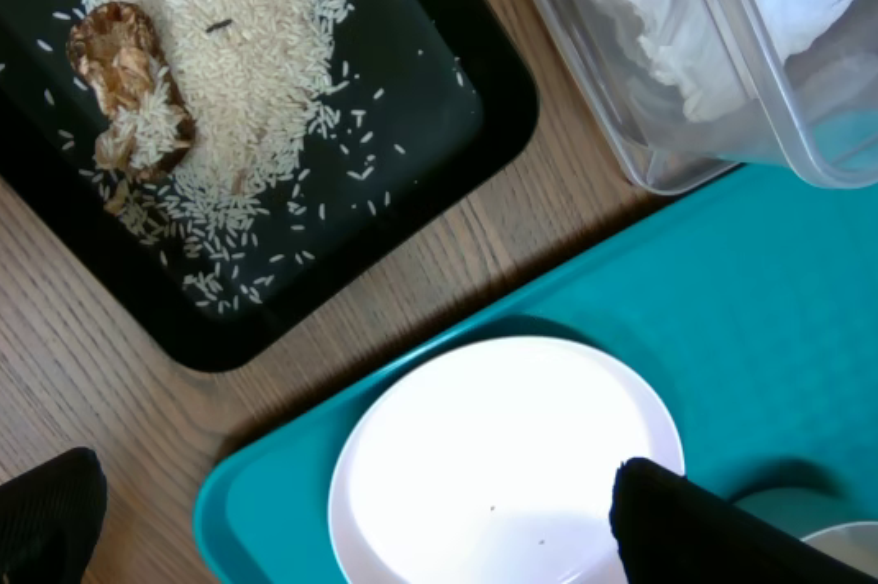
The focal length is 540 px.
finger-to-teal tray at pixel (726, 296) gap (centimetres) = 26.5
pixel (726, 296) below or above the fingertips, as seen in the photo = above
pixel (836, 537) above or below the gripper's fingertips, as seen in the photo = below
